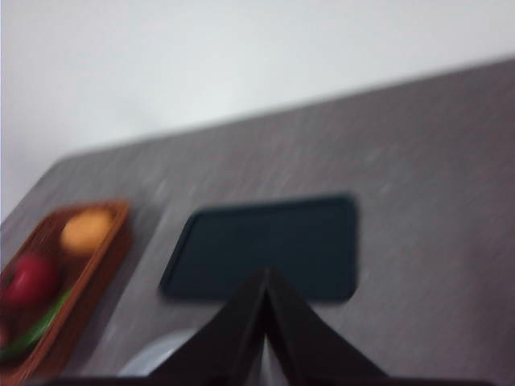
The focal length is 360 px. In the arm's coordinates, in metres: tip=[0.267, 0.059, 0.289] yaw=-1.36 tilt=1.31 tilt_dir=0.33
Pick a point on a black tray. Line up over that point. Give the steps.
Black tray: at (265, 245)
Going straight down, the gripper lands: below the image
Offset right in the image: about -0.100 m
Offset up in the image: about 0.263 m
Image right, in the arm's axes = (cos(yaw), sin(yaw)) = (cos(-1.36), sin(-1.36)) = (0.209, -0.978)
Image up, in the arm's axes = (-sin(yaw), cos(yaw)) = (0.978, 0.209)
Move = offset right * image right + offset up * image up = -0.100 * (0.209, -0.978) + 0.263 * (0.978, 0.209) = (0.236, 0.153) m
New position = tip + move = (0.267, 0.059) + (0.236, 0.153) = (0.503, 0.212) m
Length of the move = sqrt(0.236^2 + 0.153^2) = 0.281 m
Lined up already (within 0.02 m)? 0.281 >= 0.02, so no
